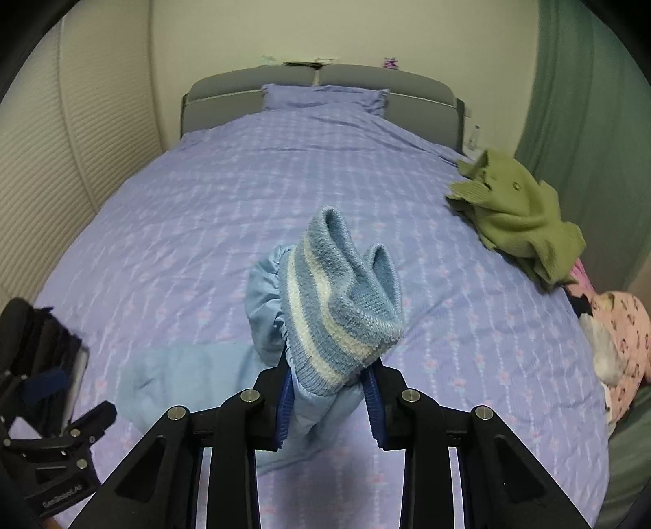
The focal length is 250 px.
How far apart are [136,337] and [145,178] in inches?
34.48

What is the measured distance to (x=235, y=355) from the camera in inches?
12.97

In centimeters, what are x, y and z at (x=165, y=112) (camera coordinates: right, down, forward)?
(-133.8, -138.7, 138.7)

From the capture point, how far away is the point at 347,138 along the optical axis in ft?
3.141

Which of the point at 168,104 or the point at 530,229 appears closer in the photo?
the point at 530,229

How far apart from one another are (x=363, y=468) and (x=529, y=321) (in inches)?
17.95

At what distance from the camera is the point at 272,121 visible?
0.987 meters

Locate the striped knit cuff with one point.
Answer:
(345, 296)

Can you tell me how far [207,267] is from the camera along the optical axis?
18.81 inches

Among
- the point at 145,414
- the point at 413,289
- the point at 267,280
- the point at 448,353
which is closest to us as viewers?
the point at 267,280

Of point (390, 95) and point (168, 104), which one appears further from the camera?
point (168, 104)

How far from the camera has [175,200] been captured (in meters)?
0.664

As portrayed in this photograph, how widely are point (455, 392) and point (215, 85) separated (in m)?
1.902

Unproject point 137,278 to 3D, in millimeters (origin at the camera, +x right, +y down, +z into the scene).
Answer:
(-435, -5, 451)

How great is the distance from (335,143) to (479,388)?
99.4cm

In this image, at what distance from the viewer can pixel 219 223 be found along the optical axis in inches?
22.58

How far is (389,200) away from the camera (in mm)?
674

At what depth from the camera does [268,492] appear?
23.8 cm
